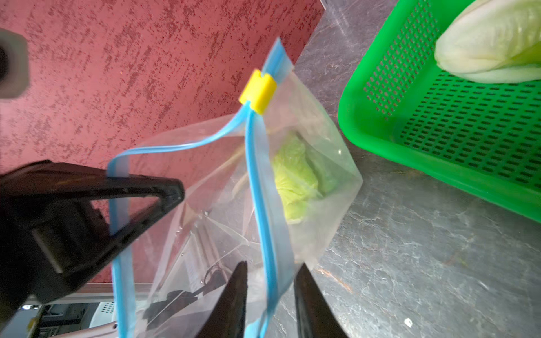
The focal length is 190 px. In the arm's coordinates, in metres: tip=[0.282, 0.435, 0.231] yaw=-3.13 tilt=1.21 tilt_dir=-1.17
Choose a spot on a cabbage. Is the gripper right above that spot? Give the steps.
Cabbage: pixel (489, 45)
Where the gripper would land: (396, 290)
Error right in the image ≈ 0.163 m
Error up in the image ≈ 0.187 m
Image right, in the arm's axes = (cos(yaw), sin(yaw)) = (cos(-3.13), sin(-3.13)) = (-1.000, -0.012)
Image up, in the arm's axes = (-sin(yaw), cos(yaw)) = (0.012, -1.000)
Move = error right × image right + error up × image up = 0.163 × (-1.000, -0.012) + 0.187 × (0.012, -1.000) = (-0.161, -0.189) m
New position = tip + move = (0.282, 0.435) + (-0.161, -0.189) = (0.121, 0.246) m
Length of the move = √((-0.161)² + (-0.189)²) = 0.248 m
Lined up (within 0.02 m)? 0.248 ≥ 0.02, so no
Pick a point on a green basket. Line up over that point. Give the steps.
Green basket: pixel (459, 129)
Where the gripper would land: (396, 290)
Error right in the image ≈ 0.122 m
Error up in the image ≈ 0.153 m
Image right, in the arm's axes = (cos(yaw), sin(yaw)) = (cos(-3.13), sin(-3.13)) = (-1.000, -0.012)
Image up, in the arm's axes = (-sin(yaw), cos(yaw)) = (0.012, -1.000)
Move = error right × image right + error up × image up = 0.122 × (-1.000, -0.012) + 0.153 × (0.012, -1.000) = (-0.120, -0.154) m
New position = tip + move = (0.282, 0.435) + (-0.120, -0.154) = (0.162, 0.281) m
Length of the move = √((-0.120)² + (-0.154)²) = 0.195 m
Lined up before the move (within 0.02 m)? 0.195 ≥ 0.02, so no
